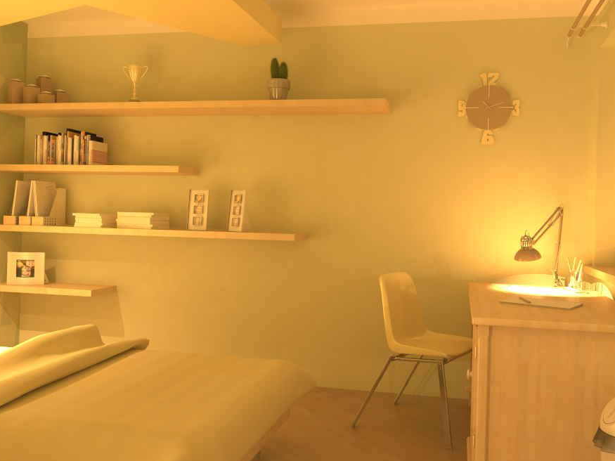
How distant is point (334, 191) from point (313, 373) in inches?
46.0

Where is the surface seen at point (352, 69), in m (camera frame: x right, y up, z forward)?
(0.28, 1.02, 3.91)

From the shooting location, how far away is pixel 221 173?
4.13m

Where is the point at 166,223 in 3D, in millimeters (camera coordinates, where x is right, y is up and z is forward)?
(-916, 44, 4098)

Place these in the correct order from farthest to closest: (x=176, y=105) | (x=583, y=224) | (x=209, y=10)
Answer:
(x=176, y=105) > (x=583, y=224) > (x=209, y=10)

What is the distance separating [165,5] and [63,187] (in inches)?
69.4

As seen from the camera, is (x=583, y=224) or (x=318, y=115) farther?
(x=318, y=115)

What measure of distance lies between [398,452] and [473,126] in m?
1.95

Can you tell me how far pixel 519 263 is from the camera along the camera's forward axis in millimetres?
3685

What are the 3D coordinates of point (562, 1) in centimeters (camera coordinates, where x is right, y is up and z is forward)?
(151, 135, 361)

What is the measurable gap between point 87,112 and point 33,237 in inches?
39.4

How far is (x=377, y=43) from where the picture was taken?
3872 millimetres

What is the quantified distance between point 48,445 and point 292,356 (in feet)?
7.36

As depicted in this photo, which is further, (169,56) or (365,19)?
(169,56)

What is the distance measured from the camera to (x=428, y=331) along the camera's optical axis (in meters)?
3.48

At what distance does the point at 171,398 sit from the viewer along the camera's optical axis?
87.2 inches

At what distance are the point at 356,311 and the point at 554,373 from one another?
69.1 inches

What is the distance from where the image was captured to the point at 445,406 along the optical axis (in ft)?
9.68

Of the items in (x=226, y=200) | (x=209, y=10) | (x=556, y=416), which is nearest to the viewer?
(x=556, y=416)

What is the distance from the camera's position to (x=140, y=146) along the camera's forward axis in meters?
4.27

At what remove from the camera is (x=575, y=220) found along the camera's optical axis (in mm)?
3607

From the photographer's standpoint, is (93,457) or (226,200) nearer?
(93,457)

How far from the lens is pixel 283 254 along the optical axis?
13.2 ft
